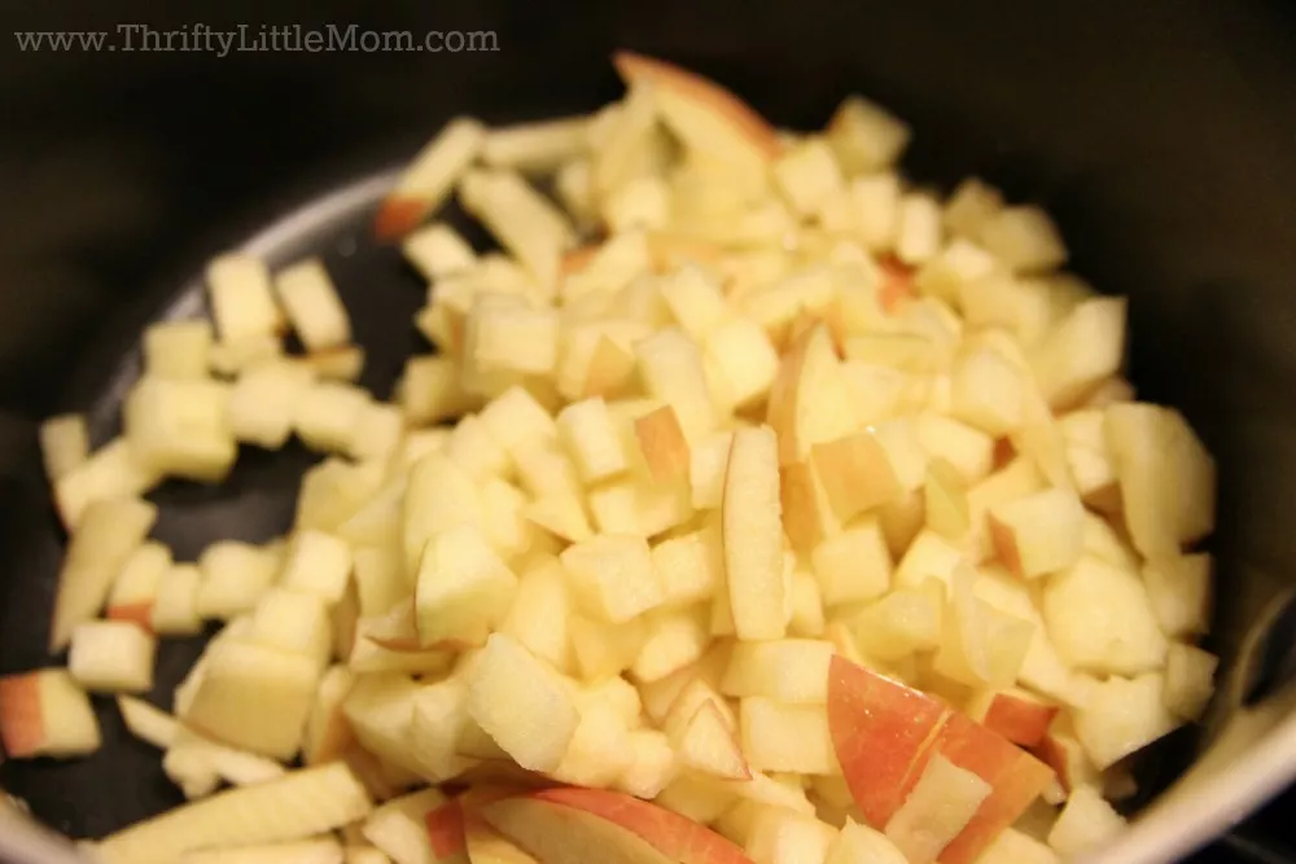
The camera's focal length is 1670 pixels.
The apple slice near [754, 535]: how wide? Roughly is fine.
1 centimetre.
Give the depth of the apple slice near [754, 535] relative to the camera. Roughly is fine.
31 centimetres.
